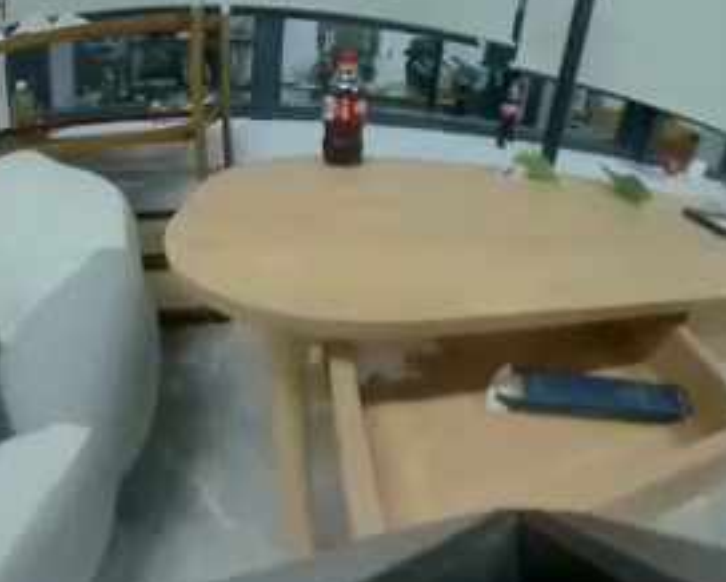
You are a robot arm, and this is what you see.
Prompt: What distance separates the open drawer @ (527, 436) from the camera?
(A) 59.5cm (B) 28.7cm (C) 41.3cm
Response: (B)

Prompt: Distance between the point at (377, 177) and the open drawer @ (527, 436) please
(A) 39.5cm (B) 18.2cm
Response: (A)

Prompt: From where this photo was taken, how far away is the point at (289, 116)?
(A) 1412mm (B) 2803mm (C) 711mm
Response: (A)

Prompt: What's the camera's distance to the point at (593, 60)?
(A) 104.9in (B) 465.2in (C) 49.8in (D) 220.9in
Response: (C)

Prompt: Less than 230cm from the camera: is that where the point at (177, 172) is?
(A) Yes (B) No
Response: (A)

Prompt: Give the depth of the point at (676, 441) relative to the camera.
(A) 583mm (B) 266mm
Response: (B)

